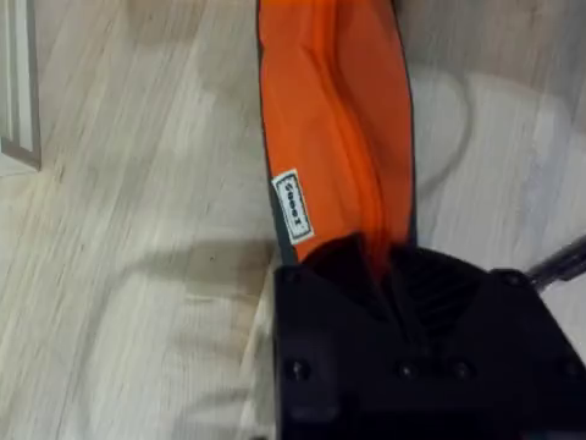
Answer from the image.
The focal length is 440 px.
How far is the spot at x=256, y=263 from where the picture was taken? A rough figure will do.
27 cm
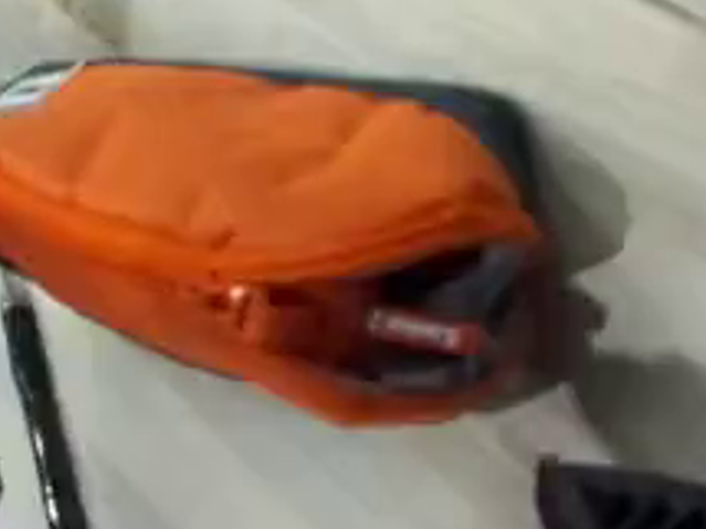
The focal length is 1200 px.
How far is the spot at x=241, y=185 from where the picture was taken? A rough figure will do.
26 cm
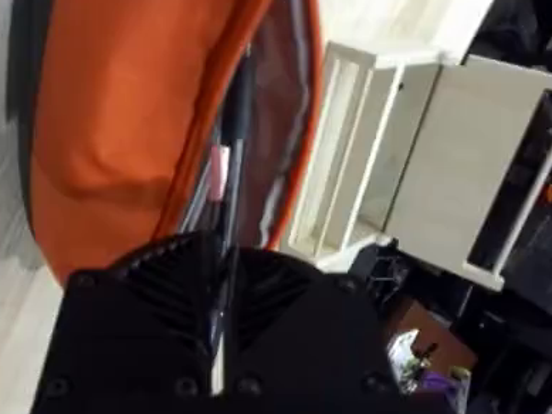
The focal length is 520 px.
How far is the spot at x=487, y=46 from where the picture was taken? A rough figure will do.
167 cm
